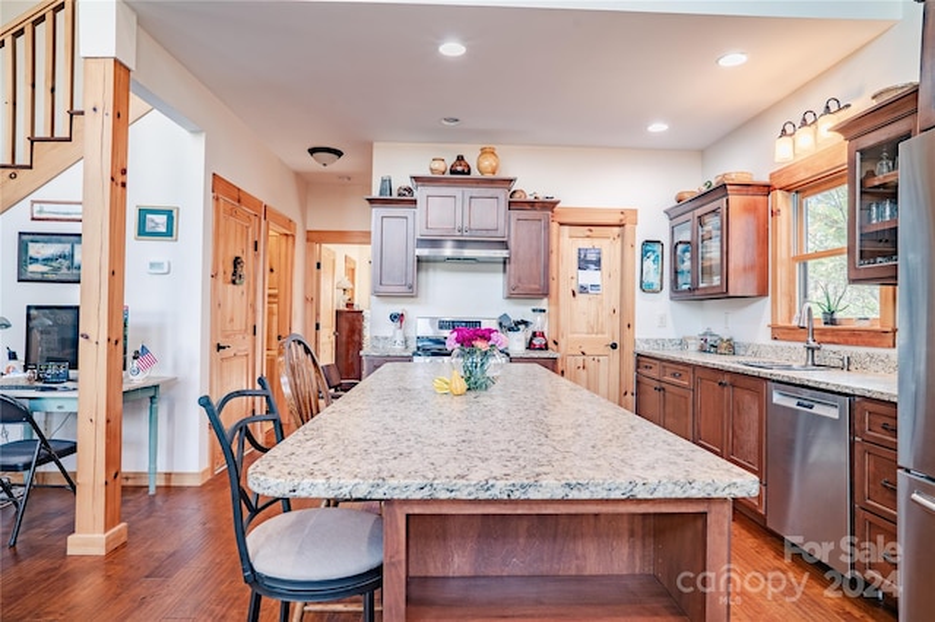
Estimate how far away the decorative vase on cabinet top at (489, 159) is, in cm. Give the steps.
Edge pixels: (487, 146), (487, 176)
Physical span ≈ 26.1 cm
Apparent span = 176 − 146 = 30 px
Focal length ≈ 520 px
Distance = focal length × physical span / apparent span = 520 × 26.1 / 30 = 452.4 cm
